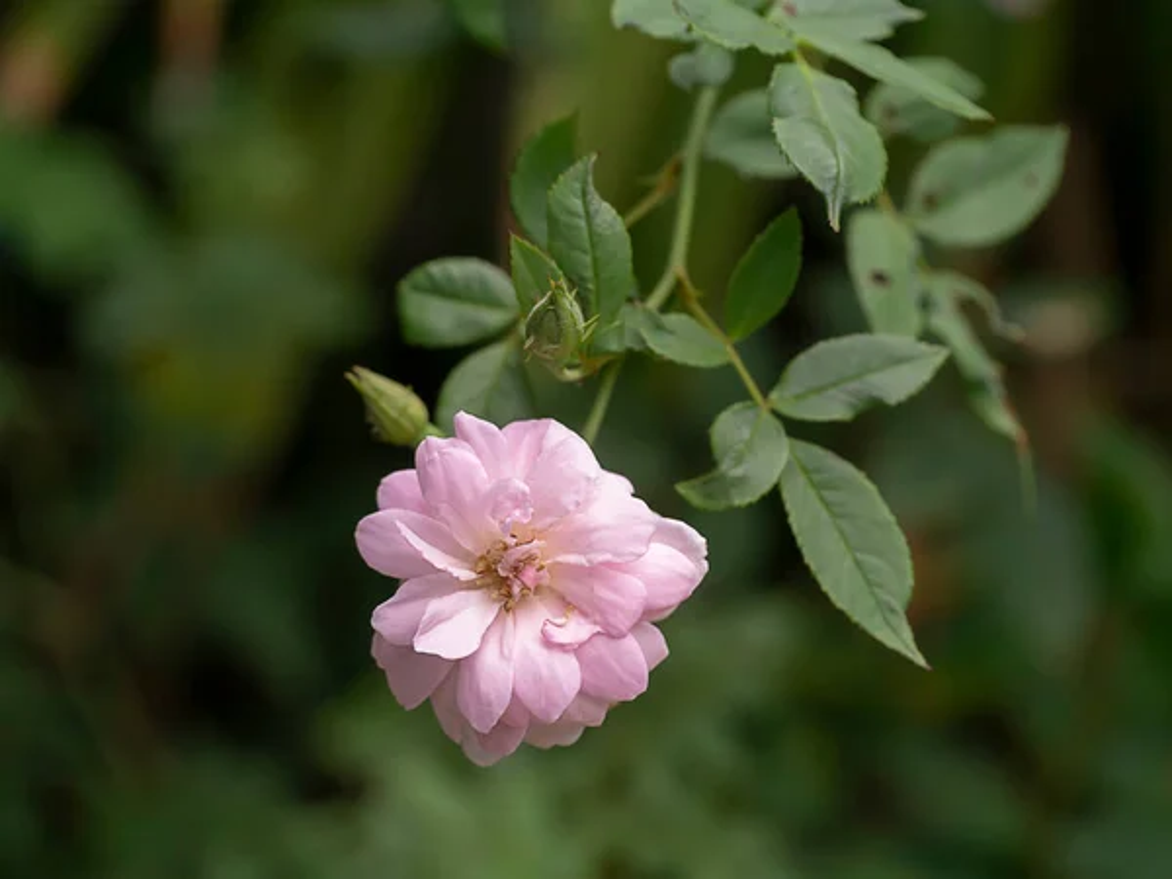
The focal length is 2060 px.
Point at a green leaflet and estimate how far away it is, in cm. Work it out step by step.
Location: (850, 544)
Opposite edges: (795, 440), (924, 667)
Size in the image = sqrt((924 - 795)^2 + (667 - 440)^2) = 261 px
Real size: about 4.0 cm
Depth = focal length * real size / size in the image = 2060 * 4.0 / 261 = 31.6 cm
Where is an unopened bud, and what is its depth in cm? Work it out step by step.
Location: (555, 327)
Opposite edges: (551, 366), (561, 282)
Size in the image = sqrt((561 - 551)^2 + (366 - 282)^2) = 85 px
Real size: about 1.2 cm
Depth = focal length * real size / size in the image = 2060 * 1.2 / 85 = 29.1 cm
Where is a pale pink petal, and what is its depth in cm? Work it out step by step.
Location: (489, 676)
Opposite edges: (475, 729), (504, 614)
Size in the image = sqrt((504 - 475)^2 + (729 - 614)^2) = 119 px
Real size: about 1.7 cm
Depth = focal length * real size / size in the image = 2060 * 1.7 / 119 = 29.4 cm
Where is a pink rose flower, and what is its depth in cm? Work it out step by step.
Location: (522, 585)
Opposite edges: (463, 417), (573, 741)
Size in the image = sqrt((573 - 463)^2 + (741 - 417)^2) = 342 px
Real size: about 5.0 cm
Depth = focal length * real size / size in the image = 2060 * 5.0 / 342 = 30.1 cm
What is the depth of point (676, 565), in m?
0.303
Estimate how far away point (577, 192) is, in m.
0.308
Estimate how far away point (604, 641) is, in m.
0.302
